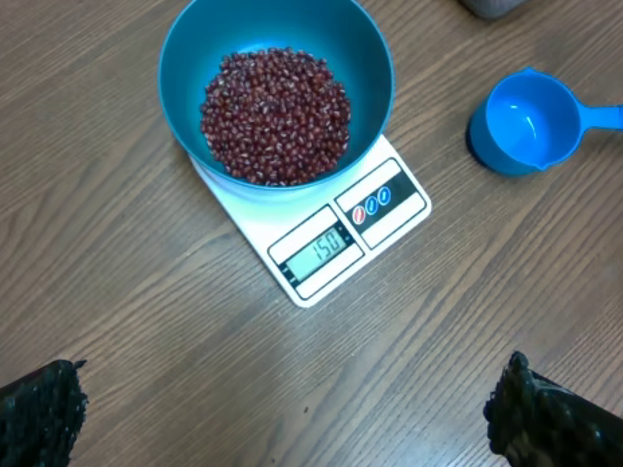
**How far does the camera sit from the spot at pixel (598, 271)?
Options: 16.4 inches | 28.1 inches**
16.4 inches

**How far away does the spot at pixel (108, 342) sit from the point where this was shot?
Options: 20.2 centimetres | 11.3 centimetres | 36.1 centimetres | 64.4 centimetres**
36.1 centimetres

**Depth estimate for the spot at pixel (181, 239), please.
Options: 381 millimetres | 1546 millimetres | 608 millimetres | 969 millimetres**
381 millimetres

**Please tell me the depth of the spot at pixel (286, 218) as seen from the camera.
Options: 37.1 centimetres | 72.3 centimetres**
37.1 centimetres

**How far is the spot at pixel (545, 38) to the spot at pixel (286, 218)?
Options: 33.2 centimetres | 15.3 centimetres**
33.2 centimetres

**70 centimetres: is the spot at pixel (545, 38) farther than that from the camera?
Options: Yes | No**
No

